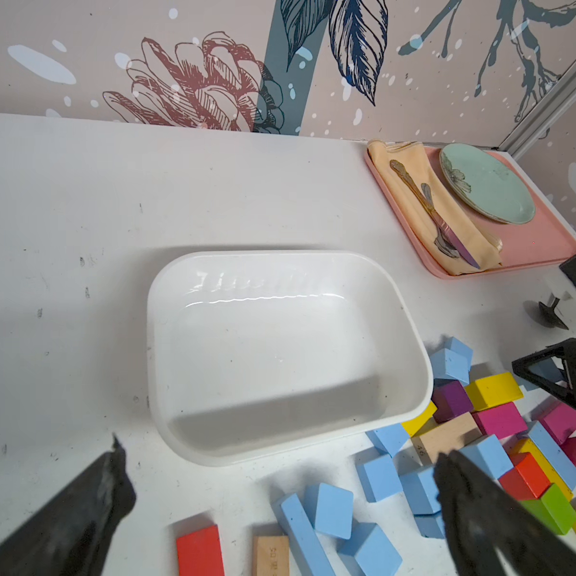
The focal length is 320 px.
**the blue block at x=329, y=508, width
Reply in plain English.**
The blue block at x=329, y=508: about 38 millimetres.

